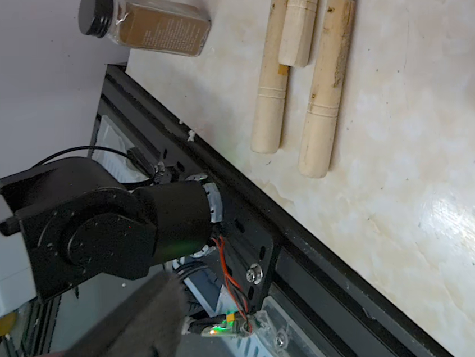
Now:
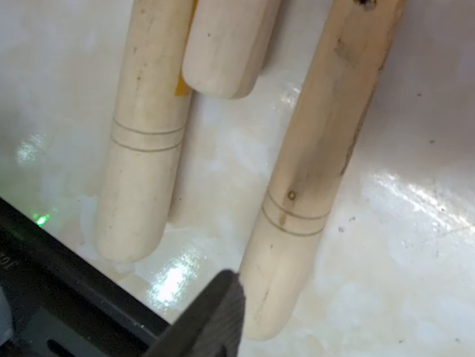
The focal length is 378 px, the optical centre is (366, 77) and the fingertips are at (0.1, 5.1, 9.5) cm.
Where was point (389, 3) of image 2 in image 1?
[340, 8]
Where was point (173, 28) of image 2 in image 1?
[276, 45]
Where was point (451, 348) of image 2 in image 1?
[405, 187]
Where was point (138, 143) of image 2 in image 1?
[264, 94]
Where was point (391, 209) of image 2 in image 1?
[366, 110]
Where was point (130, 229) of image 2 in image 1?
[262, 134]
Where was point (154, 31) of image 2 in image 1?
[269, 47]
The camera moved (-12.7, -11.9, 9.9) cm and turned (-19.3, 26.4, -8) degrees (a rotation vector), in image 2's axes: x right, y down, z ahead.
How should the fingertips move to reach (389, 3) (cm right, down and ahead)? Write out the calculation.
In image 1: (340, 8)
Lens distortion: small
Corrected for the turn = (340, 8) rotated by (19.3, -26.4, 8) degrees = (149, -184)
Shift in x = 149 - 389 = -240 px
Pixels from centre = 149 - 366 = -217 px
Depth = (focal length · move right - pixels from centre · move ahead) / shift = (378 · (-12.7) - (-217) · 9.9) / (-240) = (-4800.6 - (-2148.3)) / (-240) = -2652.3 / (-240) = 11.1 cm
Right of the camera ≈ 0.7 cm
Down from the camera ≈ -2.0 cm
Offset = (right, down, depth) - fingertips = (0.7, -2.0, 11.1) - (0.1, 5.1, 9.5) = (0.6, -7.1, 1.6) cm
Between the fingers? no
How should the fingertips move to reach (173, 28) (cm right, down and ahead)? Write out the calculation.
In image 1: (276, 45)
Lens distortion: small
Corrected for the turn = (276, 45) rotated by (19.3, -26.4, 8) degrees = (43, -159)
Shift in y = -159 - 28 = -187 px
Pixels from centre = -159 - 77 = -236 px
Depth = (focal length · move down - pixels from centre · move ahead) / shift = (378 · (-11.9) - (-236) · 9.9) / (-187) = (-4498.2 - (-2336.4)) / (-187) = -2161.8 / (-187) = 11.6 cm
Right of the camera = (x - centre x) · depth / focal length = (173 - 366) · 11.6 / 378 = -5.9 cm
Down from the camera = (y - centre y) · depth / focal length = (28 - 77) · 11.6 / 378 = -1.5 cm
Offset = (right, down, depth) - fingertips = (-5.9, -1.5, 11.6) - (0.1, 5.1, 9.5) = (-6.0, -6.6, 2.1) cm
Between the fingers? no
